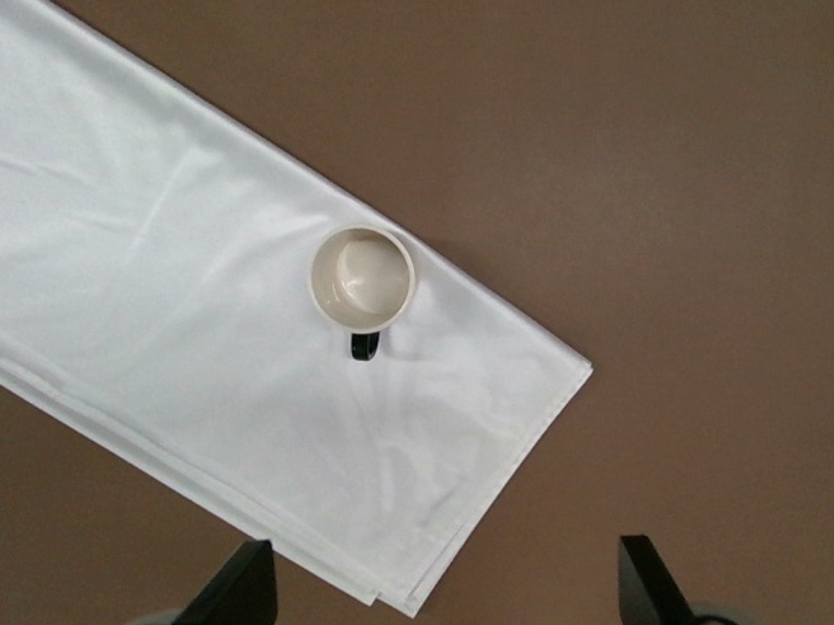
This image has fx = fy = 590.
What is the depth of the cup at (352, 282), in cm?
57.8
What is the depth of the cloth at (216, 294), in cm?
61.9
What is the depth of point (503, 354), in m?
0.60
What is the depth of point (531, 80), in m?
0.57
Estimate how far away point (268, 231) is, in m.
0.58
